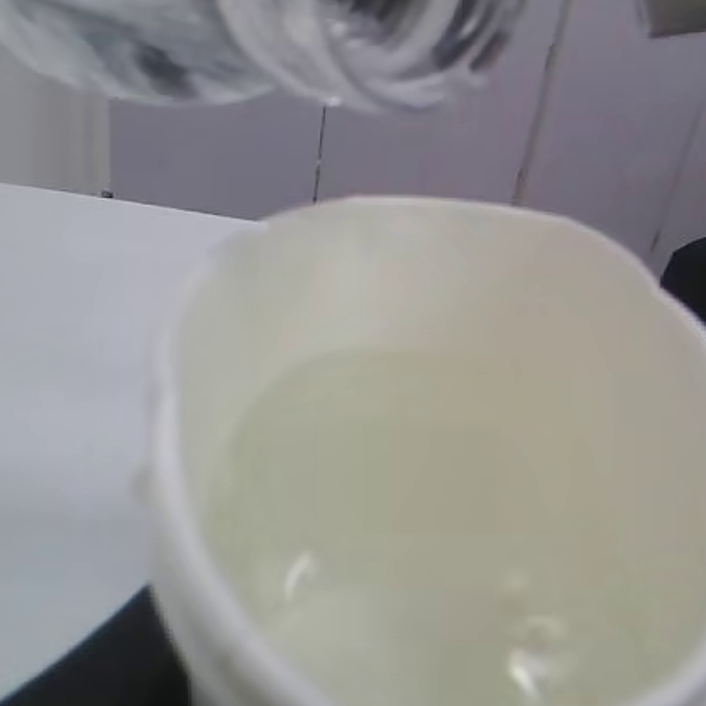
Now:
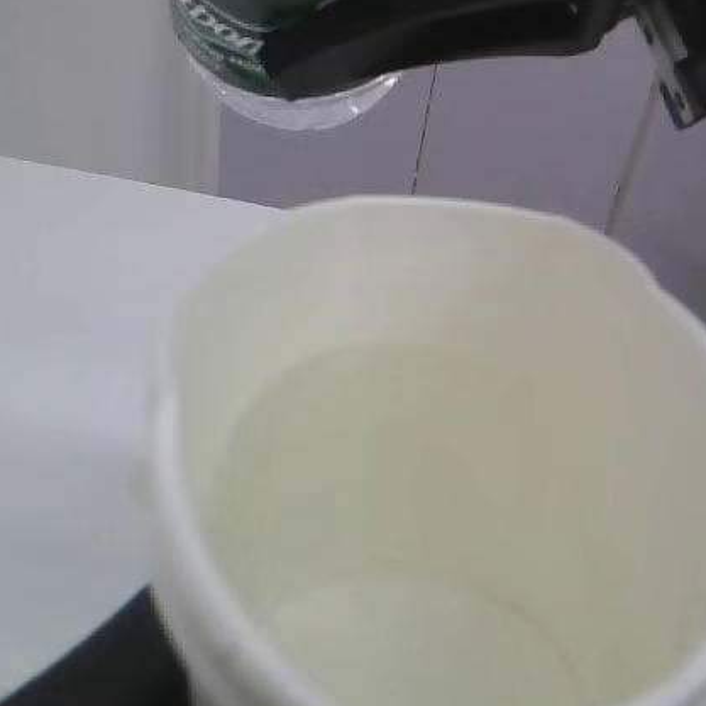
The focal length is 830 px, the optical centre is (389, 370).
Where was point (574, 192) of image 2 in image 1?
[479, 176]
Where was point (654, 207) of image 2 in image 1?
[557, 188]
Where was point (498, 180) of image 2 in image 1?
[403, 166]
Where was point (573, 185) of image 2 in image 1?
[477, 169]
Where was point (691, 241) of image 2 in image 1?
[594, 220]
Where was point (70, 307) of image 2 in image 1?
out of view
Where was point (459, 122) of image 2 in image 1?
[360, 109]
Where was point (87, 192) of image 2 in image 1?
out of view
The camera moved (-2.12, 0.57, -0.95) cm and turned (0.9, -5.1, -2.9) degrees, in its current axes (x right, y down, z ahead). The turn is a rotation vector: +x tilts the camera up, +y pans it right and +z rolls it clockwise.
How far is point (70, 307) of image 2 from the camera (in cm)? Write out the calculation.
In image 1: out of view, so can't triangulate
Depth by eye ≈ 39.9 cm
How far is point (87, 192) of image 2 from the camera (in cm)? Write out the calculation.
In image 1: out of view, so can't triangulate
Depth by eye ≈ 52.4 cm
